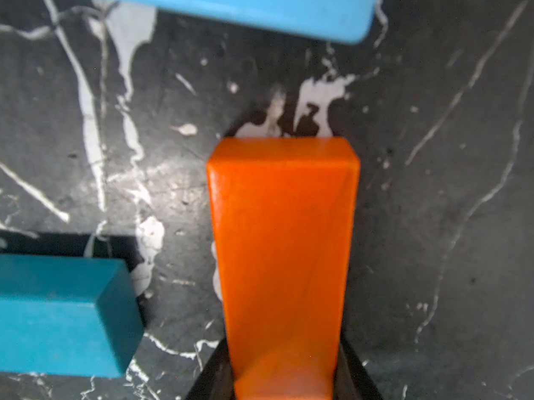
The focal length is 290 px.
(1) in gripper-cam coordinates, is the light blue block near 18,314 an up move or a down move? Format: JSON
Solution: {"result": "up"}
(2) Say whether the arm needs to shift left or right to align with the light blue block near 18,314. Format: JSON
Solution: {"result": "left"}
